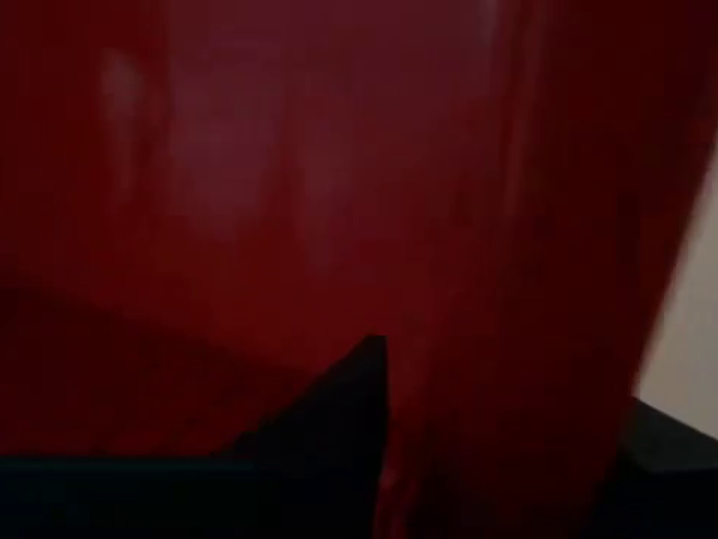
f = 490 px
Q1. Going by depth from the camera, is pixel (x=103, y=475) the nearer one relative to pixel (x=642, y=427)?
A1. Yes

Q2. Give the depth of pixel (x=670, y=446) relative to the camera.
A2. Approx. 5.7cm

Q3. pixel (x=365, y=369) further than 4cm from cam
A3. Yes

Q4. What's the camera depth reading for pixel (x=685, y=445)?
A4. Approx. 5.7cm

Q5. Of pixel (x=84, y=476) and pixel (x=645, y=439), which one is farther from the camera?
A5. Pixel (x=645, y=439)

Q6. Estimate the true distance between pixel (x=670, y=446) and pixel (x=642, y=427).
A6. Approx. 0.6cm

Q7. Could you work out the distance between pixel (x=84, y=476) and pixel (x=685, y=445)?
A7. Approx. 6.4cm

